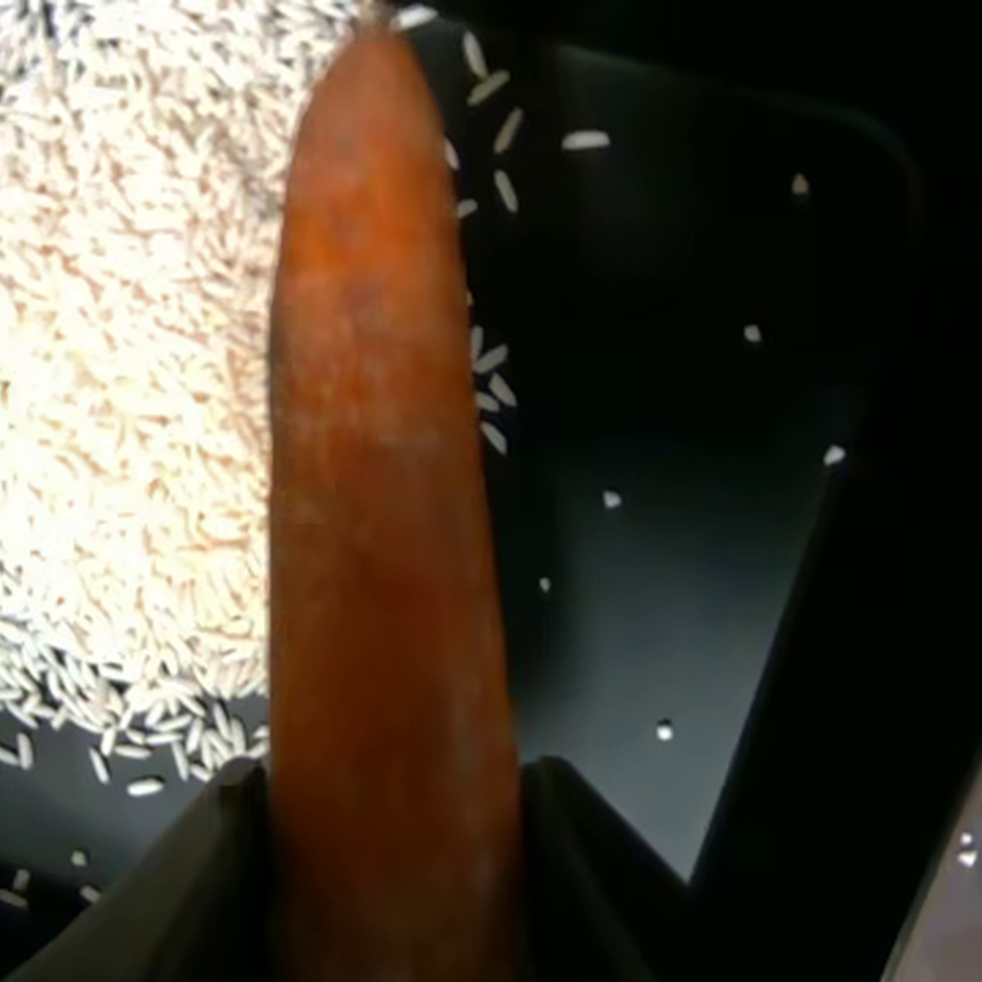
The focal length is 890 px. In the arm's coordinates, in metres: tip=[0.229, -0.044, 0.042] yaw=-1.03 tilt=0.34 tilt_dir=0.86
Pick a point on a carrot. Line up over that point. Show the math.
Carrot: at (394, 759)
Spot straight below the gripper: (377, 806)
Error right in the picture ≈ 0.004 m
Error up in the picture ≈ 0.012 m
Picture right, in the arm's axes = (cos(yaw), sin(yaw)) = (cos(-1.03), sin(-1.03)) = (0.515, -0.857)
Picture up, in the arm's axes = (-sin(yaw), cos(yaw)) = (0.857, 0.515)
Move = error right × picture right + error up × picture up = 0.004 × (0.515, -0.857) + 0.012 × (0.857, 0.515) = (0.012, 0.003) m
New position = tip + move = (0.229, -0.044) + (0.012, 0.003) = (0.241, -0.041) m
Length of the move = √(0.012² + 0.003²) = 0.012 m
Lined up already (within 0.02 m)? 0.012 < 0.02, so yes
